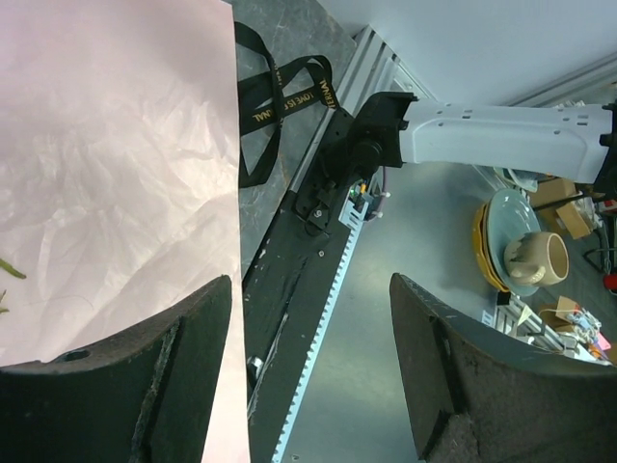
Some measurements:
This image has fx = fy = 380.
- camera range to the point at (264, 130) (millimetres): 501
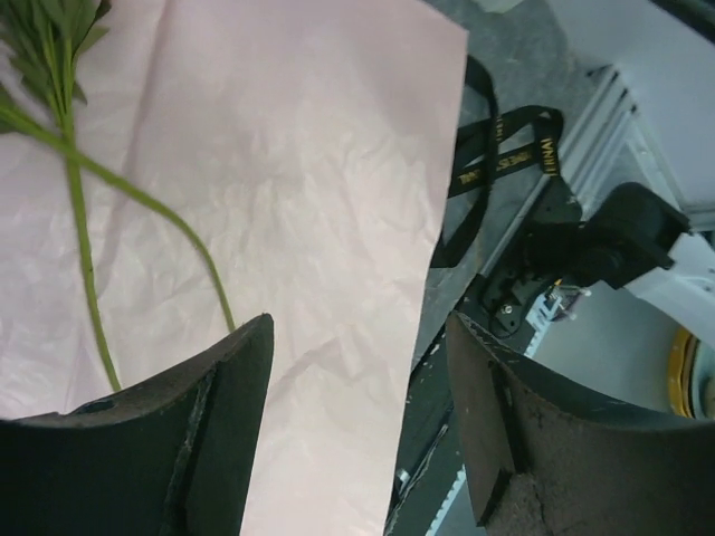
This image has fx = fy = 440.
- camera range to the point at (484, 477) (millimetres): 103
